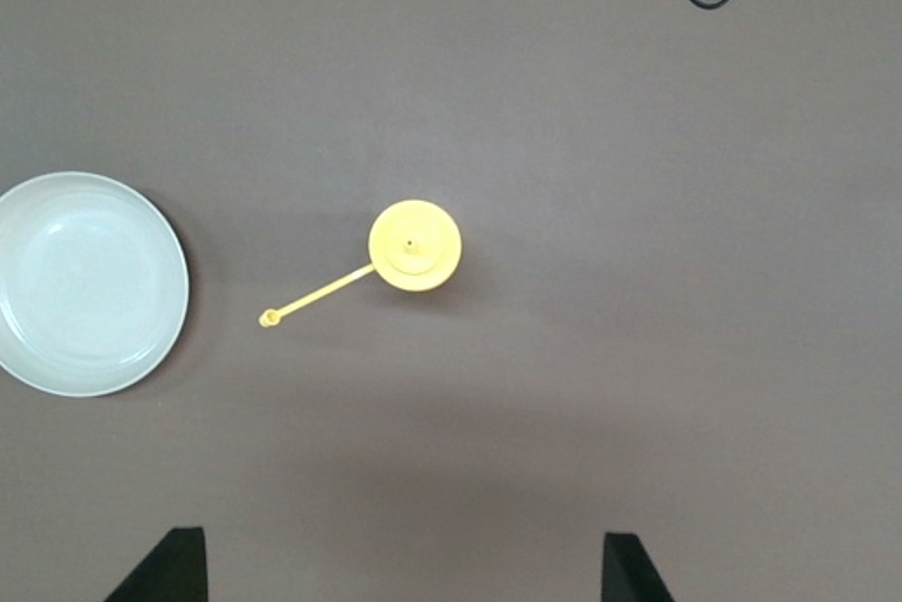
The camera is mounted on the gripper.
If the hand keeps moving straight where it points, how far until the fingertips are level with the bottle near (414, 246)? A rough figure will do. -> ~0.30 meters.
